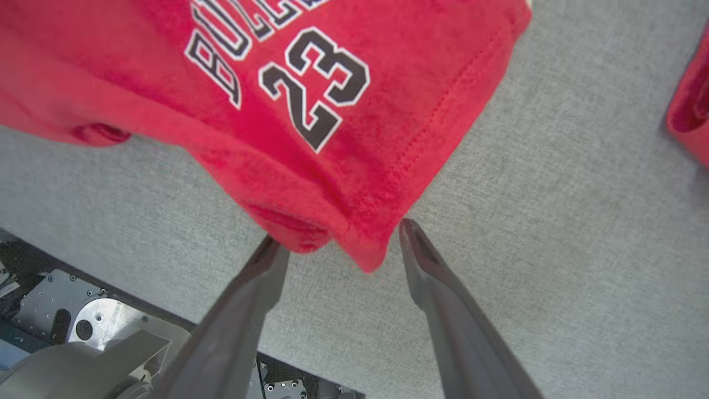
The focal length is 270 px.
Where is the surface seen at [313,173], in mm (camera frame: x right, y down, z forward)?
(-14, -8, 96)

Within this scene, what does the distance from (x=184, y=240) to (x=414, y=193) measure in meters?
0.098

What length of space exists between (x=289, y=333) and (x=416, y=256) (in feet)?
0.236

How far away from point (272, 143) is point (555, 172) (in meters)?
0.107

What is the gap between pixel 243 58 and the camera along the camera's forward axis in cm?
9.1

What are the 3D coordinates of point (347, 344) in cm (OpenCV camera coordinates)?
(-0.3, 6.4, 11.8)

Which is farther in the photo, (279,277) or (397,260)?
(397,260)

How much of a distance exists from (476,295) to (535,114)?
0.243 feet

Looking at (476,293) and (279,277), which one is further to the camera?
(476,293)

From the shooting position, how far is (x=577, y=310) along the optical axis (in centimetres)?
11.1

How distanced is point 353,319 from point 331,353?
20 millimetres

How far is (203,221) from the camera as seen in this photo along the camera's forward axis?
0.113 metres

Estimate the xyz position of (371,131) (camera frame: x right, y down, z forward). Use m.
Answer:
(0.006, -0.023, 0.095)

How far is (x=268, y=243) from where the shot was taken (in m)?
0.090

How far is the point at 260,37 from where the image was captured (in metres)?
0.090

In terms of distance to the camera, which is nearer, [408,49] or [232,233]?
[408,49]

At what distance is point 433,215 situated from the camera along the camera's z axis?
4.12 inches

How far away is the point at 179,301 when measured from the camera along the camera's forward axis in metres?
0.119

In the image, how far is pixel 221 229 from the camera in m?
0.113

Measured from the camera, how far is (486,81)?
9.7 centimetres

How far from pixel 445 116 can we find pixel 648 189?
0.091 metres
